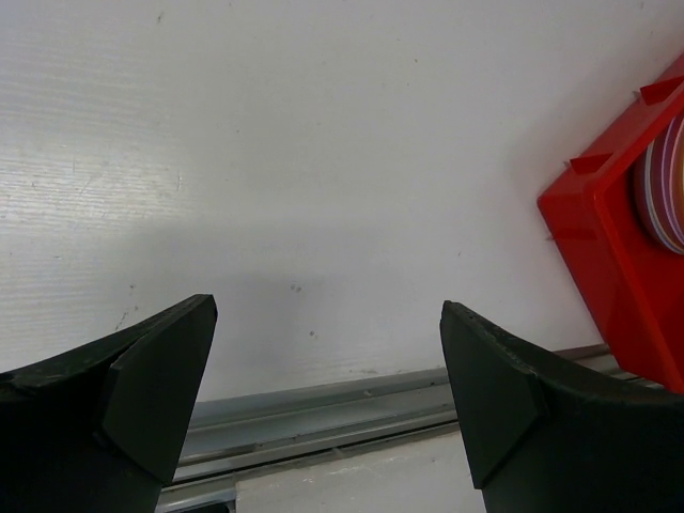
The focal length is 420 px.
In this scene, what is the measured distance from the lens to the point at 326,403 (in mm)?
358

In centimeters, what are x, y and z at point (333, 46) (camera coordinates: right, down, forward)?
(-0.6, -17.0, 33.1)

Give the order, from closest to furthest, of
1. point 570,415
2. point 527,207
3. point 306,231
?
point 570,415 → point 306,231 → point 527,207

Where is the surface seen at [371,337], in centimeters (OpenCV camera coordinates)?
(2.6, 6.7, 36.7)

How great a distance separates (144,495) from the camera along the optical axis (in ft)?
0.33

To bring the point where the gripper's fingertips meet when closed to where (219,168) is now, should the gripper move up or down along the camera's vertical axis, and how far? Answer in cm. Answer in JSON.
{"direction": "up", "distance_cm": 8.3}

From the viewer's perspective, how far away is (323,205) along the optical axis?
338 millimetres

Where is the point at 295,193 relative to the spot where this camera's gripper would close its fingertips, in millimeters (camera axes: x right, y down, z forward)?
(-30, -68, 178)

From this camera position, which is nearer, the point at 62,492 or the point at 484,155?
the point at 62,492

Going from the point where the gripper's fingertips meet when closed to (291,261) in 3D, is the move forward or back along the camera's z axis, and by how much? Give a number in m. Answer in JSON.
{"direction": "forward", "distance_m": 0.181}

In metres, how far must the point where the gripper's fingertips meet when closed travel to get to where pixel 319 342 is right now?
0.20

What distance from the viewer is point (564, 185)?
41.8 cm

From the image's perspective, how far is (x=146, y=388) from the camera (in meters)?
0.10

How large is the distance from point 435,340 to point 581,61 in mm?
340

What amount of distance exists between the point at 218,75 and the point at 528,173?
0.31m

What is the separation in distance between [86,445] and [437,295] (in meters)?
0.34

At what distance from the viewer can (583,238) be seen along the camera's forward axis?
406 millimetres

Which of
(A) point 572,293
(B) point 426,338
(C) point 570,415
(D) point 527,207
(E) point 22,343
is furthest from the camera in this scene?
(A) point 572,293

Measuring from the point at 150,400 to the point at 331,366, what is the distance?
0.853ft

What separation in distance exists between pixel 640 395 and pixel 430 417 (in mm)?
371

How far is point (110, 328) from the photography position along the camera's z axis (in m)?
0.28

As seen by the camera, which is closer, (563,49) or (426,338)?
(426,338)

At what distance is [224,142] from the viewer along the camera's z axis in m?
0.30

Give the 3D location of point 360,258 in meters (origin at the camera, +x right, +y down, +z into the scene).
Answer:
(0.016, -0.002, 0.356)

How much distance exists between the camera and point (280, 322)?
33.2 cm

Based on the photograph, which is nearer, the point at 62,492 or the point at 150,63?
the point at 62,492

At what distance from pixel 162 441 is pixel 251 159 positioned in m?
0.24
